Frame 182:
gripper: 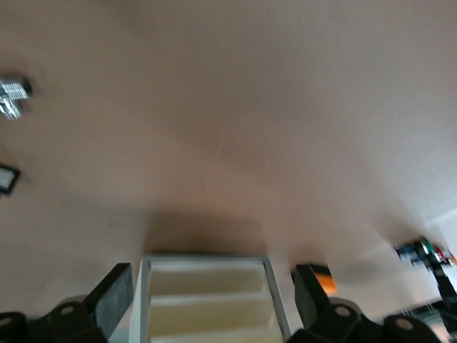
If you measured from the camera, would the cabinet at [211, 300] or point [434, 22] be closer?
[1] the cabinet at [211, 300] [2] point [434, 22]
[2] point [434, 22]
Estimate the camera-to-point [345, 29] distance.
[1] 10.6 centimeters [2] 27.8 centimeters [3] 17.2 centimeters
[2] 27.8 centimeters
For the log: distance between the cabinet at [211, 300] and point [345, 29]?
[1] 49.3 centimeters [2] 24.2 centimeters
[1] 49.3 centimeters
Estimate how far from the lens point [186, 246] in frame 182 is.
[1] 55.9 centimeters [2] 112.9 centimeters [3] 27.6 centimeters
[1] 55.9 centimeters
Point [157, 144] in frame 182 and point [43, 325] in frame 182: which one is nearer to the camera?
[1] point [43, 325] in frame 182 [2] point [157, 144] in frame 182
[1] point [43, 325] in frame 182
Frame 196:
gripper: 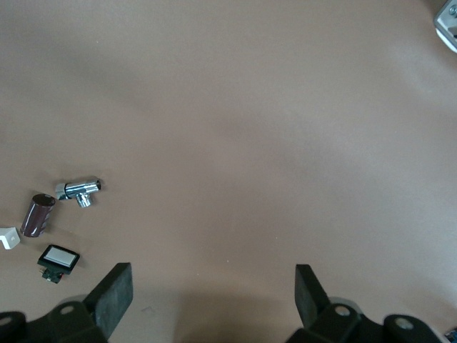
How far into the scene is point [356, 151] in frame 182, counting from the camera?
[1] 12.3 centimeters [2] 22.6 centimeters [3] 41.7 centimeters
[3] 41.7 centimeters
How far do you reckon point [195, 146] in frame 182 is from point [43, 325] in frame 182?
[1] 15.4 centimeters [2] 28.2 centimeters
[2] 28.2 centimeters
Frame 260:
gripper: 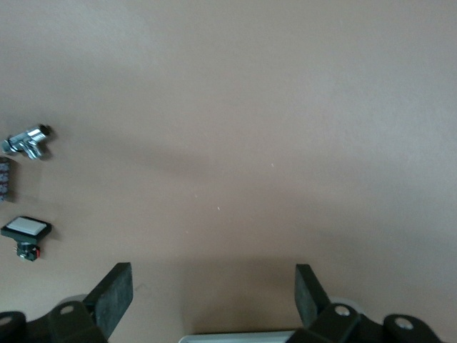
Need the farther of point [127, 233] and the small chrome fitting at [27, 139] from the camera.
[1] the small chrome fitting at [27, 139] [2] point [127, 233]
[2] point [127, 233]
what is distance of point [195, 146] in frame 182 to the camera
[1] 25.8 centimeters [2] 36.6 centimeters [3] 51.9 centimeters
[2] 36.6 centimeters
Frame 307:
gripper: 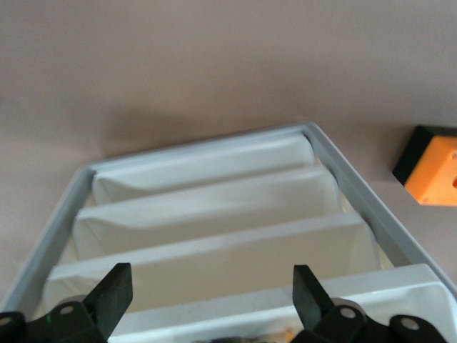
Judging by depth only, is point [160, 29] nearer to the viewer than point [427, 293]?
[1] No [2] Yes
[1] No
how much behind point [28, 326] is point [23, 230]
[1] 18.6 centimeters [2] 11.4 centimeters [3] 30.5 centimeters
[3] 30.5 centimeters
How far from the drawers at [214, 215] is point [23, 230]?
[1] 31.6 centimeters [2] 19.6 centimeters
[1] 31.6 centimeters
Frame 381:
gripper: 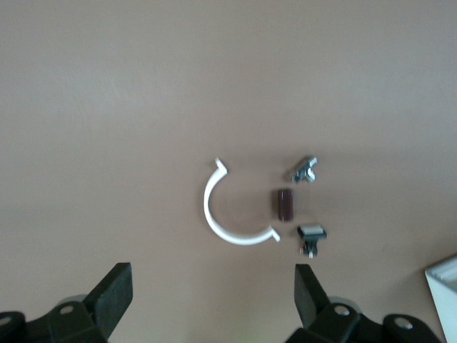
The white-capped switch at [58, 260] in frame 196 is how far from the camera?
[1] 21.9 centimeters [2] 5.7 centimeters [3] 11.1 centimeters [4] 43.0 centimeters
[4] 43.0 centimeters
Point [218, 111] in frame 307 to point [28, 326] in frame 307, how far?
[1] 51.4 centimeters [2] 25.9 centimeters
[2] 25.9 centimeters
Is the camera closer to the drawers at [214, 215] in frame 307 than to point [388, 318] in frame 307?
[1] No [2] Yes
[1] No
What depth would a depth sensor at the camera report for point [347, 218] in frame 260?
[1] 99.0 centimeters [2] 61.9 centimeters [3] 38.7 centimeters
[3] 38.7 centimeters
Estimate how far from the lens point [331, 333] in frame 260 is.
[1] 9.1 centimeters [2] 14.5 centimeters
[1] 9.1 centimeters
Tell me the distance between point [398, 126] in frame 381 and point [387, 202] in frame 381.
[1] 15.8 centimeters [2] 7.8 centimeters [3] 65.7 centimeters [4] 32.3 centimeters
[1] 15.8 centimeters
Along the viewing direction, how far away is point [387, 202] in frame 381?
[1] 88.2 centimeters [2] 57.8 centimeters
[2] 57.8 centimeters
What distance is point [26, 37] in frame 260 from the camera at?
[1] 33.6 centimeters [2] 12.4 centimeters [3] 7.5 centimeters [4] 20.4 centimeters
[1] 33.6 centimeters
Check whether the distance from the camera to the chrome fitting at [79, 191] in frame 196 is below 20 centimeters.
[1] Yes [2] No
[2] No
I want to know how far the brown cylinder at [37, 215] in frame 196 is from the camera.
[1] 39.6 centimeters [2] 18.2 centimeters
[1] 39.6 centimeters
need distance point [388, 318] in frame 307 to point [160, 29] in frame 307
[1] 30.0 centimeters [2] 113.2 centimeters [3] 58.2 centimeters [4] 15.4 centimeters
[1] 30.0 centimeters
